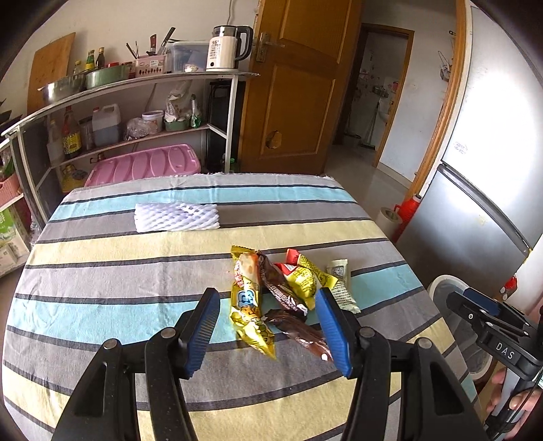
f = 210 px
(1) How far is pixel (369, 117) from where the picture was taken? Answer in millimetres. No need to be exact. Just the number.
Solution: 2859
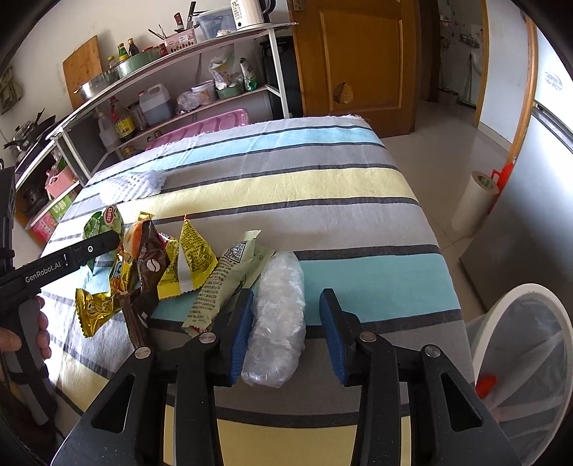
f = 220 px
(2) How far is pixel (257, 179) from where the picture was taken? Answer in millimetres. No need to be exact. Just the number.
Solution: 212
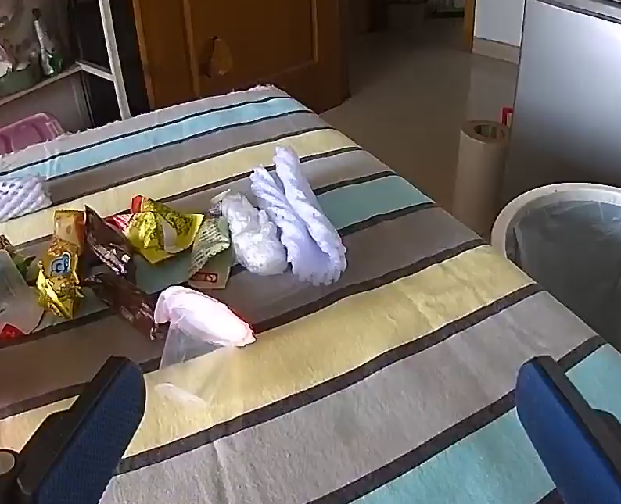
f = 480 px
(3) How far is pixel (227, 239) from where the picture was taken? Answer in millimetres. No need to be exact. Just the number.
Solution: 286
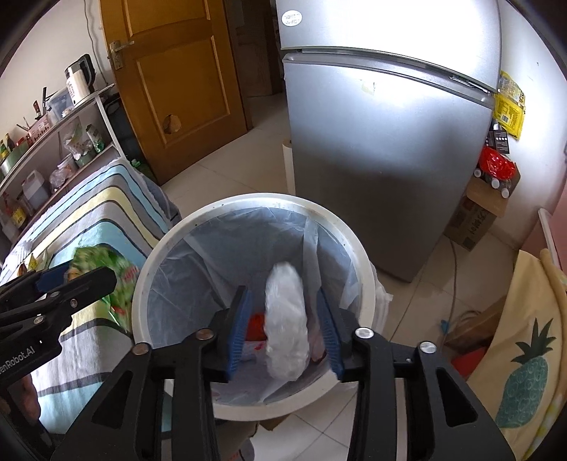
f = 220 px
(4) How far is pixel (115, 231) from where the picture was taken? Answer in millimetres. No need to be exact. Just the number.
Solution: 225
